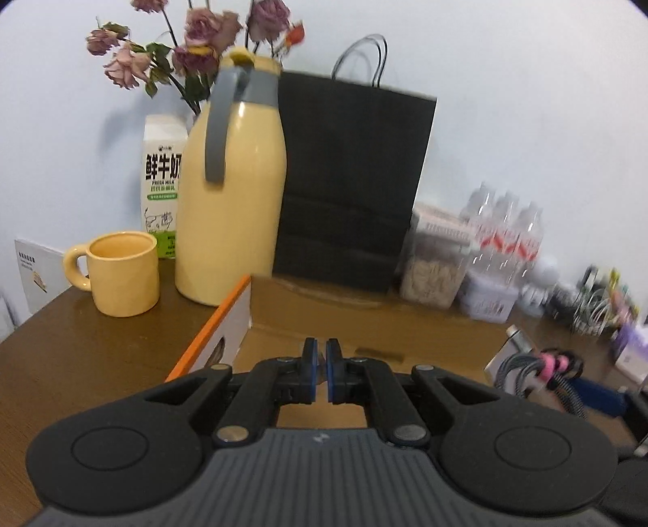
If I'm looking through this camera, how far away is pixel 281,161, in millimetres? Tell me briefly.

About 347 mm from the camera.

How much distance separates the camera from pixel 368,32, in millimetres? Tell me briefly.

Maybe 428 mm.

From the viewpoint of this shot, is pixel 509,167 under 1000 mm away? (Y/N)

Y.

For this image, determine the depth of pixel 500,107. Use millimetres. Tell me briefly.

Somewhere near 457 mm.

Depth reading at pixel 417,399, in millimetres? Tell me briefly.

Close to 86 mm.

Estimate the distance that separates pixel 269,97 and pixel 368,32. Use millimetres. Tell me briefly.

Just about 304 mm.

